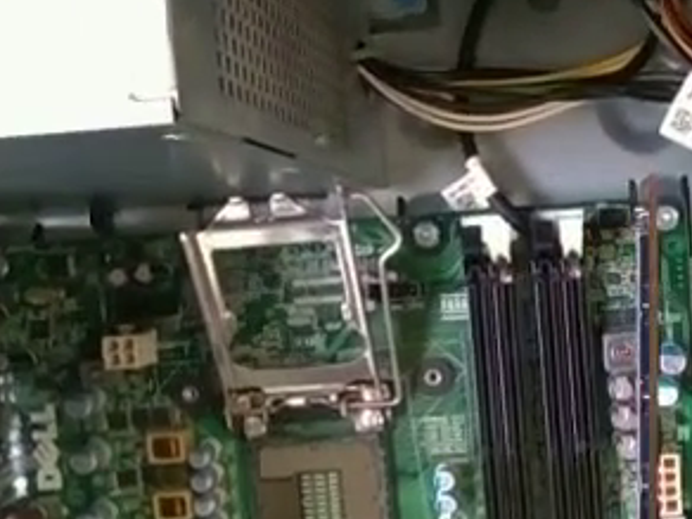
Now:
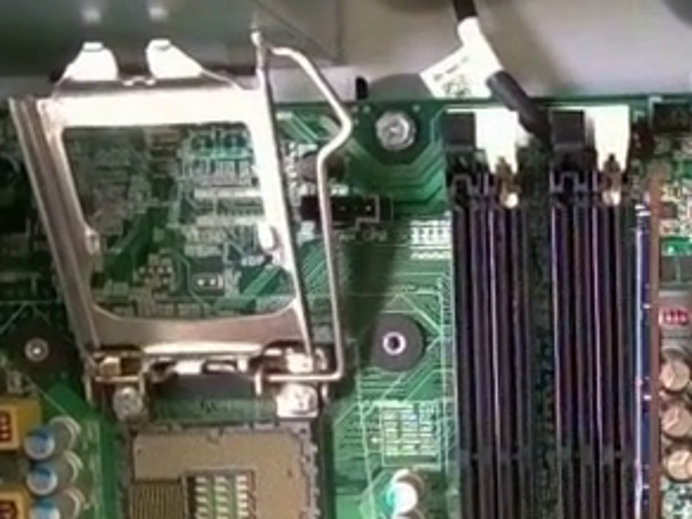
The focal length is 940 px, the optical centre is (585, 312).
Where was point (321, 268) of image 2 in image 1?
[381, 329]
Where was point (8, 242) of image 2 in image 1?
[166, 322]
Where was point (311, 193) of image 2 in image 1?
[375, 281]
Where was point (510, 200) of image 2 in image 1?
[507, 278]
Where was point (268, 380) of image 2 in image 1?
[349, 407]
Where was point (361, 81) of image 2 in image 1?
[401, 199]
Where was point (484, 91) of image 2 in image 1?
[485, 203]
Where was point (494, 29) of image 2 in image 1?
[489, 159]
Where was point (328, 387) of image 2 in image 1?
[390, 409]
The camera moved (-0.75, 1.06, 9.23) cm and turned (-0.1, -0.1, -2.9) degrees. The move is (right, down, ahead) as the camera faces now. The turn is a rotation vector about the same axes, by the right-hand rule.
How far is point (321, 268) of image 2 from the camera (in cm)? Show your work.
In image 1: (381, 329)
Lens distortion: small
Without the rotation = (381, 329) rotated by (0.1, 0.1, 2.9) degrees = (382, 317)
Disparity in x = 382 - 321 = 61 px
Pixels from centre = 382 - 585 = -203 px
Depth = (focal length * move right - pixels from centre * move ahead) / disparity = (940 * (-0.75) - (-203) * 9.23) / 61 = (-705 - (-1873.69)) / 61 = 1168.69 / 61 = 19.2 cm
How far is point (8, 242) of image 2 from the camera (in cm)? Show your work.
In image 1: (166, 322)
Lens distortion: too large to triangulate
Depth by eye: about 19.2 cm
